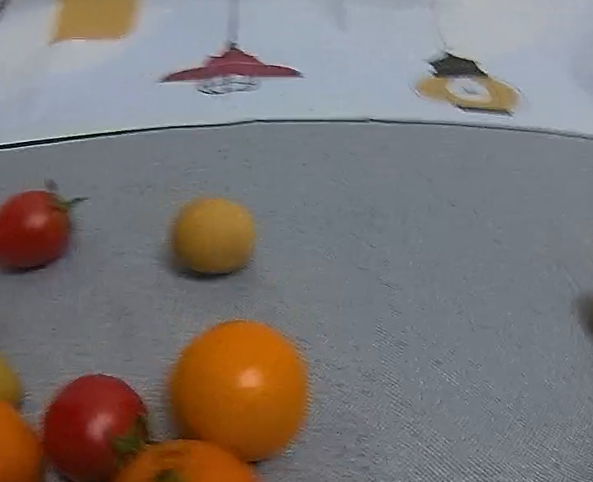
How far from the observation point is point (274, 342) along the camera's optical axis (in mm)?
158

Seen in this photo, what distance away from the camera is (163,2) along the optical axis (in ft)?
1.345

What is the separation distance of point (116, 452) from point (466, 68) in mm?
311

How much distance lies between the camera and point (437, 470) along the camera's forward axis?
0.155m

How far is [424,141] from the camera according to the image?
29.3cm

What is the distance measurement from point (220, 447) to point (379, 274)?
0.097m

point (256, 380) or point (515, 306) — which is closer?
point (256, 380)

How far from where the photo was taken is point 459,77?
35.3cm

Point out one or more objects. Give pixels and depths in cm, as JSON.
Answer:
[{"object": "red tomato", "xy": [94, 428], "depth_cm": 14.6}, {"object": "round yellow fruit", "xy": [214, 236], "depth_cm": 21.2}, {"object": "table", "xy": [449, 292], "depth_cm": 21.1}, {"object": "white cloth", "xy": [367, 44], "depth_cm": 38.3}]

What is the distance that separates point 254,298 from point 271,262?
0.020 metres

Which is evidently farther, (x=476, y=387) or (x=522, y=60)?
(x=522, y=60)

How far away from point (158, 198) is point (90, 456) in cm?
13.5

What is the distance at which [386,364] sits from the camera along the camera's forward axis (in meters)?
0.186

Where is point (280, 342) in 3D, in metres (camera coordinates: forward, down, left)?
(0.159, 0.026, 0.004)

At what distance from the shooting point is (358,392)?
177 mm

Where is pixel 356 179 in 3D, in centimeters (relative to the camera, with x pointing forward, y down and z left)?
(26.6, -2.7, -2.6)

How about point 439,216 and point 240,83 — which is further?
point 240,83

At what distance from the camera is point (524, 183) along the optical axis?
0.267 metres
